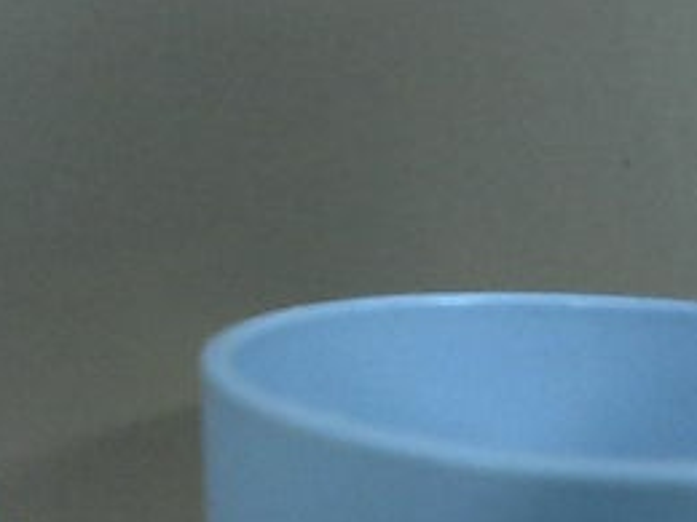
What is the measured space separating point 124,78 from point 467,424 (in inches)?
2.63

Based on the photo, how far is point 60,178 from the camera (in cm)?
17.3

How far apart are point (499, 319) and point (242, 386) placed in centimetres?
5.8

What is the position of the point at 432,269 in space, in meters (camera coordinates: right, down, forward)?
(0.012, 0.001, 0.178)

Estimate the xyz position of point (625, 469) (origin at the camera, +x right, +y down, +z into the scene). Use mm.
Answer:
(23, 17, 99)

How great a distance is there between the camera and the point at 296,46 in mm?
177

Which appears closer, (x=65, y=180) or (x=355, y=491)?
(x=355, y=491)

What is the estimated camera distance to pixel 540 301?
175 millimetres

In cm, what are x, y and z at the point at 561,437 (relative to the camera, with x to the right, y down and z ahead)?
(2.9, 2.4, 16.7)

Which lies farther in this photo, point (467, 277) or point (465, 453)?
point (467, 277)

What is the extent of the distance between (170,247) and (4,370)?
0.027m

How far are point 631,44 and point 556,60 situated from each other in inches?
0.49

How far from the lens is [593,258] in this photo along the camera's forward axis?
180 millimetres

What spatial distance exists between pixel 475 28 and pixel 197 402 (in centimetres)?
6.7

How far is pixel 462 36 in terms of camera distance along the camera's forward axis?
0.588 feet

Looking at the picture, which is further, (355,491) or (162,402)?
(162,402)

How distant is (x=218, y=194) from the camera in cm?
17.5

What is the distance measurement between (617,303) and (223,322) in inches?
2.20

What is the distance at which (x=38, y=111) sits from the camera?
17.3 cm

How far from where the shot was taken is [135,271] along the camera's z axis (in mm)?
174

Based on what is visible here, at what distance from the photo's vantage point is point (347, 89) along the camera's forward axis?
0.177 m
